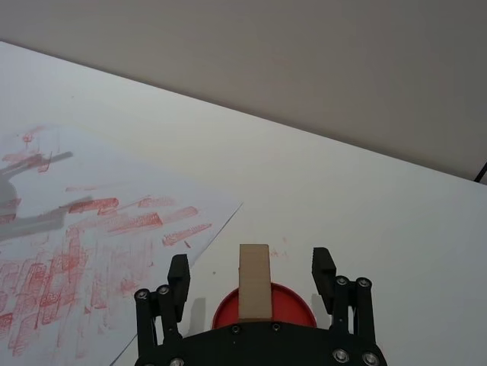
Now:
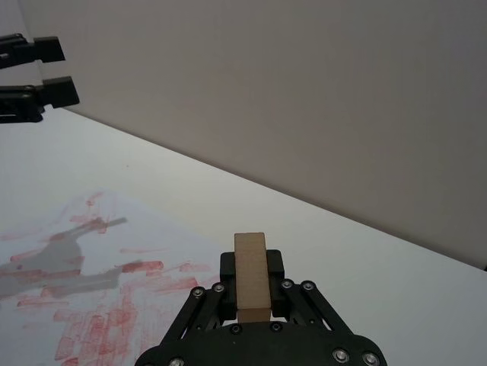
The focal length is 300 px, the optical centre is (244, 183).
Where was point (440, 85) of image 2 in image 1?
out of view
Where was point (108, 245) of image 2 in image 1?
[50, 184]
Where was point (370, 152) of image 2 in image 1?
[358, 59]
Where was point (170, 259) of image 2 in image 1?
[125, 196]
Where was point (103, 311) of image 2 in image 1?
[44, 258]
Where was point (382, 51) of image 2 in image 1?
out of view
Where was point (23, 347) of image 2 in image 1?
out of view
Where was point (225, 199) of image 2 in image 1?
[191, 127]
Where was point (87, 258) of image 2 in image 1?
[25, 200]
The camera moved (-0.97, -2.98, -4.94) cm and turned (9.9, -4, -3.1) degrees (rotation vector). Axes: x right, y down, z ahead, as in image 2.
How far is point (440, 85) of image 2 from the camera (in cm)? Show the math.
In image 1: out of view, so can't triangulate
Estimated depth ~ 30.7 cm
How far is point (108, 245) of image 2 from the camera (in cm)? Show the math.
In image 1: (50, 184)
Lens distortion: small
Without the rotation = (50, 184) rotated by (-9.9, 4, 3.1) degrees = (75, 226)
Shift in x = 75 - 108 = -33 px
Pixels from centre = 75 - 244 = -169 px
Depth = (focal length * move right - pixels from centre * move ahead) / shift = (300 * (-0.97) - (-169) * (-4.94)) / (-33) = (-291 - 834.86) / (-33) = -1125.86 / (-33) = 34.1 cm
